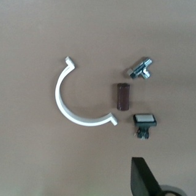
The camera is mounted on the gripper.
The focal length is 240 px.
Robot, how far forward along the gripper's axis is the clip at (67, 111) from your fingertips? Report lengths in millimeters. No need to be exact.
415 mm.
